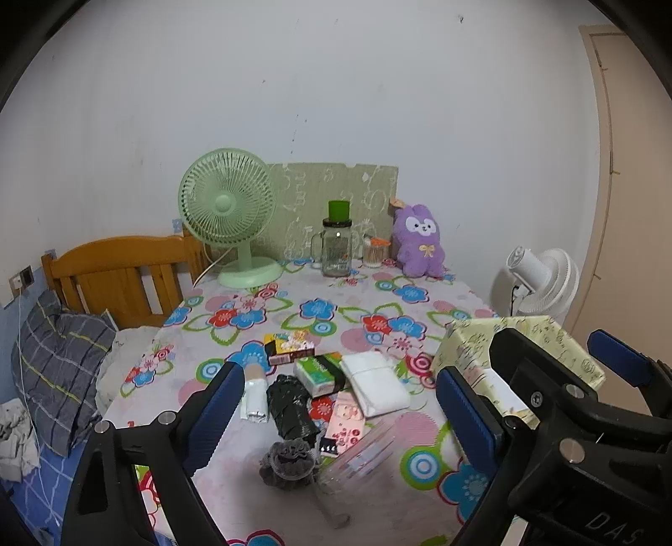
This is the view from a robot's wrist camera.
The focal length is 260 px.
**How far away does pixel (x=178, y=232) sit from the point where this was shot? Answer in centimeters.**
Close to 67.4 cm.

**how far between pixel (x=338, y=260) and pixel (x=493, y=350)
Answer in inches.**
roughly 21.7 in

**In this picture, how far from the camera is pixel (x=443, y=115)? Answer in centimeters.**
Roughly 59.7 cm from the viewpoint.

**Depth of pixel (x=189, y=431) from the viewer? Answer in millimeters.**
I'd estimate 62 mm.

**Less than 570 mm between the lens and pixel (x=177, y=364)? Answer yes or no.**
Yes.

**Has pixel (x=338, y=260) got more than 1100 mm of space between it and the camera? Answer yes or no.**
No.

